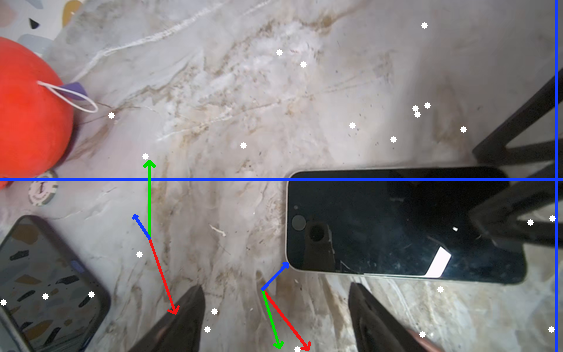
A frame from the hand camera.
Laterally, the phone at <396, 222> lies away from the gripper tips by 86 mm to the right.
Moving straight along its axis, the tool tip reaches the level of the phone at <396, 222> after 53 mm.
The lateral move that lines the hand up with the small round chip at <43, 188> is 269 mm to the left.
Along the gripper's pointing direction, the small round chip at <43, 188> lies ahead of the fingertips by 146 mm.
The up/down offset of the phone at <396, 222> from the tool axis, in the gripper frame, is 2 mm up.
